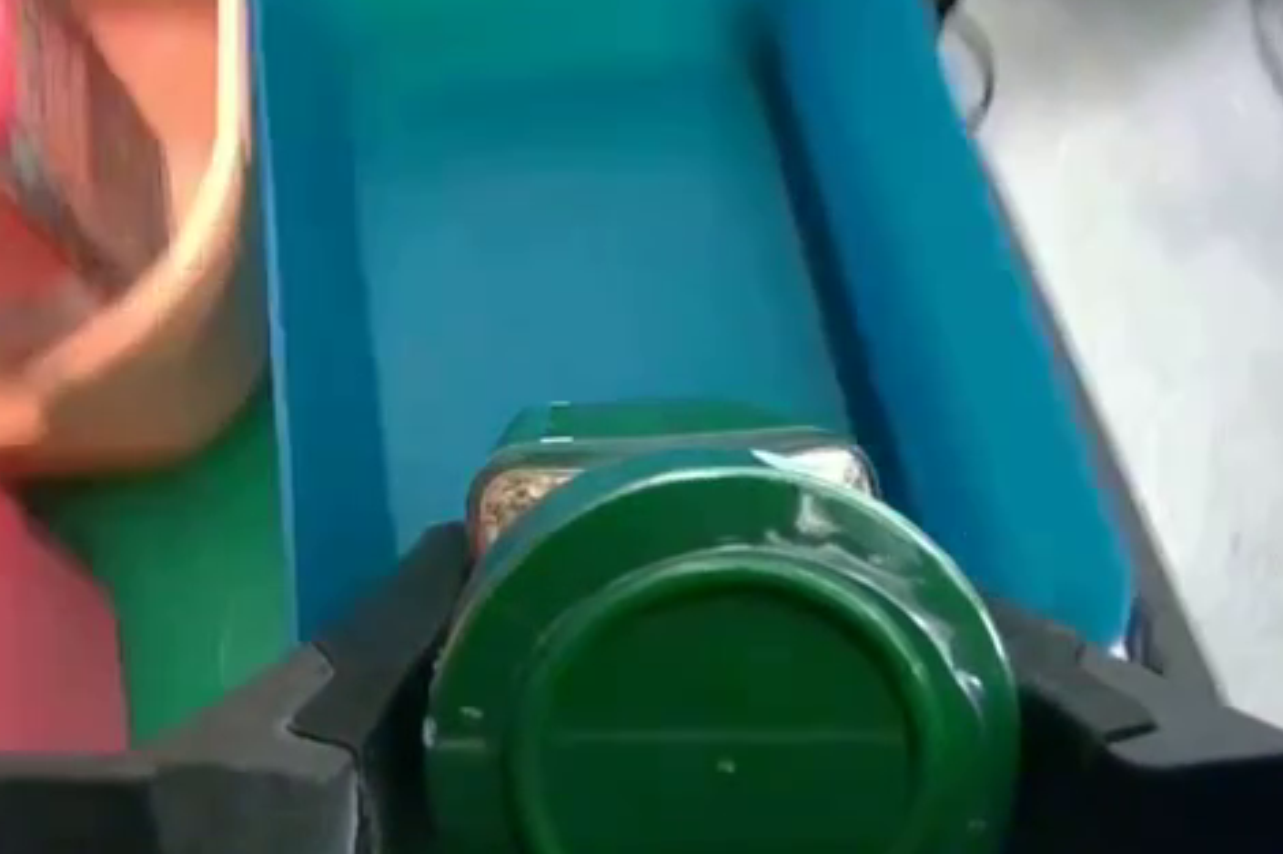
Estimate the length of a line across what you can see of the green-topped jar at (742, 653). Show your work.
True size ≈ 3.8 cm
Opposite edges: (440, 653), (1005, 653)
Apparent size = 1005 − 440 = 565 px
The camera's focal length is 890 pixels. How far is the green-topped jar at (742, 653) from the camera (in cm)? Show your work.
Distance = focal length × true size / apparent size = 890 × 3.8 / 565 = 6.0 cm
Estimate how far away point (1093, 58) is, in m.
1.374
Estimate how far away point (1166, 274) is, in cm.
125.1
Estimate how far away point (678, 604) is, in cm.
5.8
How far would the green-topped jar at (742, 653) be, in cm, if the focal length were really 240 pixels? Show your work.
Distance = focal length × true size / apparent size = 240 × 3.8 / 565 = 1.6 cm
